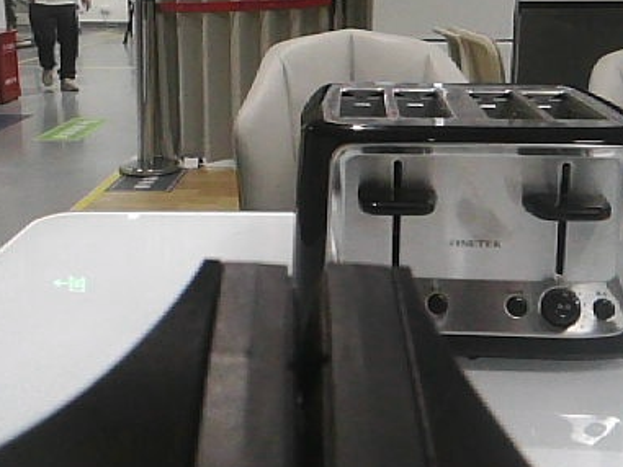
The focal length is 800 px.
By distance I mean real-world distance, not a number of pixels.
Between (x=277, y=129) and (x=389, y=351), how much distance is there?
1347 mm

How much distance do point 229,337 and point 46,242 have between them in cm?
81.0

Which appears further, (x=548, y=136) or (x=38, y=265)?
(x=38, y=265)

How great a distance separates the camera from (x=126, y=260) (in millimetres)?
813

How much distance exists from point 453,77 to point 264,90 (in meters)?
0.359

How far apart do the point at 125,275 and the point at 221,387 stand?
2.323 feet

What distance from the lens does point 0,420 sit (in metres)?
0.536

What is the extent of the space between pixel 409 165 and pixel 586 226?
0.423 feet

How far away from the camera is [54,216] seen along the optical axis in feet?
3.109

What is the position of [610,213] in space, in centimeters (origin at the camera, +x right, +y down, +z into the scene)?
(20.0, -1.4, 54.2)

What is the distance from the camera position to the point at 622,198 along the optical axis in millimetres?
555

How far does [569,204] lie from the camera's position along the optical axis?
1.810ft

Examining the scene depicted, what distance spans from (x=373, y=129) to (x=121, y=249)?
0.383 m

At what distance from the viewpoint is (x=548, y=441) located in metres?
0.510

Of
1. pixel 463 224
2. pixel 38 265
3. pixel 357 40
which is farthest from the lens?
pixel 357 40

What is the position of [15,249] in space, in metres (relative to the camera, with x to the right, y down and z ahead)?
(-0.308, 0.015, 0.844)

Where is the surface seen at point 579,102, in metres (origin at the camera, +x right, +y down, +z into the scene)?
(0.227, -0.111, 0.673)

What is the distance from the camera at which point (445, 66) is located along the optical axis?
1490mm

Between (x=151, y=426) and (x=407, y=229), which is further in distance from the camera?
(x=407, y=229)

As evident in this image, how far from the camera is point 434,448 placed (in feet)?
0.261

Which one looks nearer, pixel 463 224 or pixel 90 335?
pixel 463 224

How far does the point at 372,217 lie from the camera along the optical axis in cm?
56.9

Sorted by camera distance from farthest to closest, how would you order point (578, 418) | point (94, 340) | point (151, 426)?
point (94, 340) > point (578, 418) > point (151, 426)
